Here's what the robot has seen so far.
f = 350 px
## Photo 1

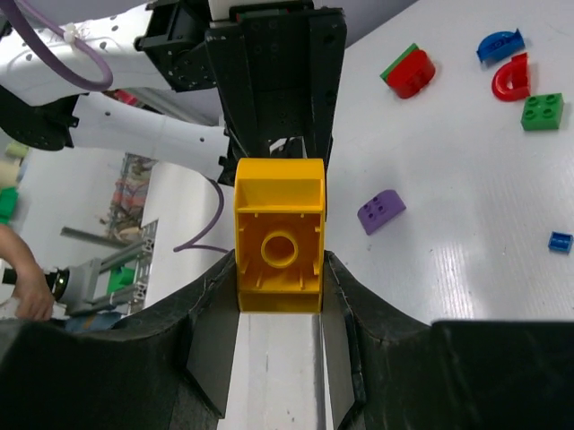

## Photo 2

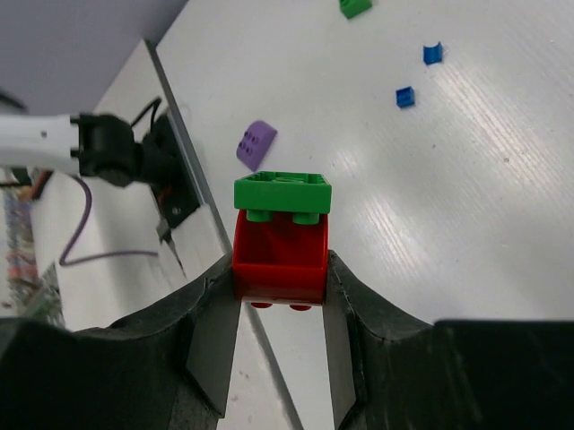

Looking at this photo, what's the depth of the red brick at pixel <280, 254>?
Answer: 12.2 cm
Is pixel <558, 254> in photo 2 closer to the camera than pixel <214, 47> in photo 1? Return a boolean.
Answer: false
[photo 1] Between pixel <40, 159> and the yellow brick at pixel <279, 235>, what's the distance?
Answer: 250.7 cm
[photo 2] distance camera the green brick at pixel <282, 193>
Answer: 11.2 cm
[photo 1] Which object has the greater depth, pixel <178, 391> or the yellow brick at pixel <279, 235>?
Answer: the yellow brick at pixel <279, 235>
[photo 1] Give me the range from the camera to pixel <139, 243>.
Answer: 90.5 cm
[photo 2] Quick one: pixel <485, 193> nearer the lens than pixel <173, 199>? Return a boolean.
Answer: true
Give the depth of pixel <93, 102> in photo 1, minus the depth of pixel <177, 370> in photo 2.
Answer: 36.3 cm
